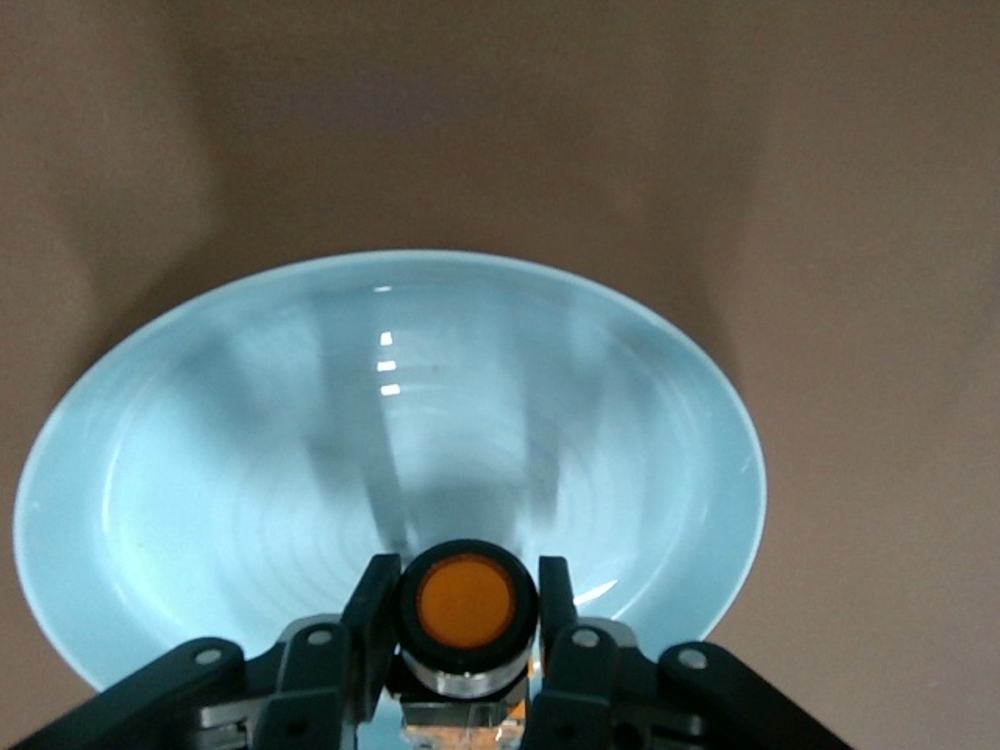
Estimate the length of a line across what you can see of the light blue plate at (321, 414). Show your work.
Actual size: about 16.4 cm
Opposite edges: (21, 483), (757, 439)
Size in pixels = sqrt((757 - 21)^2 + (483 - 439)^2) = 737 px
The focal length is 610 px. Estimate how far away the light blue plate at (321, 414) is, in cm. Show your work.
Distance = focal length * actual size / size in pixels = 610 * 16.4 / 737 = 13.6 cm
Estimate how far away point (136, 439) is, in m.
0.14
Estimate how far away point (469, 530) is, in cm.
17.0
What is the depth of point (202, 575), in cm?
16.4
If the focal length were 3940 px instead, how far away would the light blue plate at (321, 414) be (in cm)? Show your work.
Distance = focal length * actual size / size in pixels = 3940 * 16.4 / 737 = 87.7 cm
